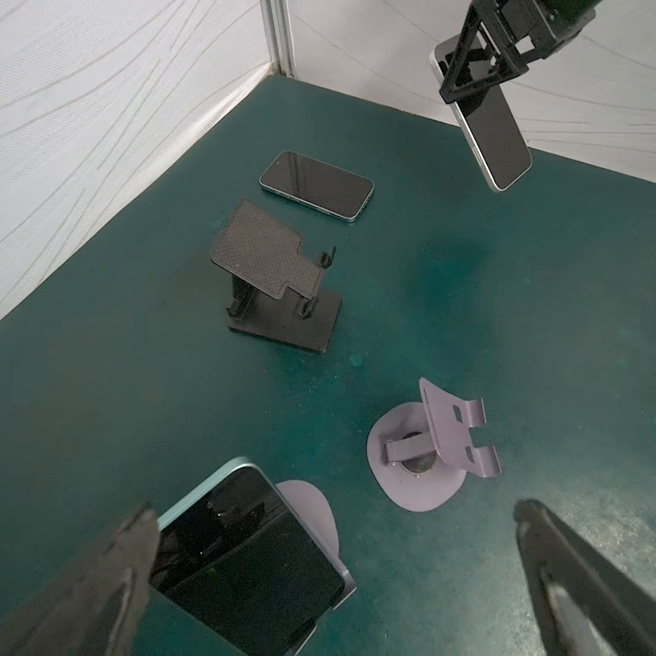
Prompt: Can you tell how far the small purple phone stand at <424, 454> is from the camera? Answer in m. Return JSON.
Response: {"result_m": 0.300}

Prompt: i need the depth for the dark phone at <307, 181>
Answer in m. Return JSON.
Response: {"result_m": 0.494}

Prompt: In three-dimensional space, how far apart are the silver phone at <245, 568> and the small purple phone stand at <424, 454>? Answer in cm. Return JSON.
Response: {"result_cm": 15.7}

